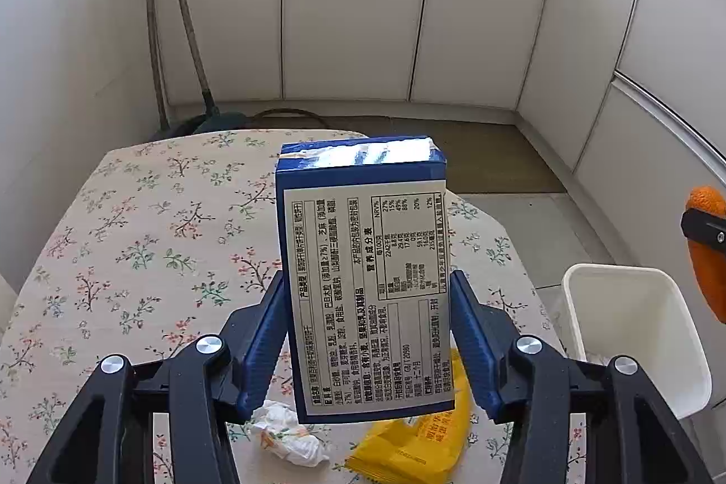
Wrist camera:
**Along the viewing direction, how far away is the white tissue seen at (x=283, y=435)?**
19.2 centimeters

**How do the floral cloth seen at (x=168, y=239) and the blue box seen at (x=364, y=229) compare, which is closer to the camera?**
the blue box

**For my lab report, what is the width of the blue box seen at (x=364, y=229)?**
5.1 centimeters

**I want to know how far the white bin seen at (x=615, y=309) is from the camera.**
39.0 centimeters

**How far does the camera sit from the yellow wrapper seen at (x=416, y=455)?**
19.5 centimeters

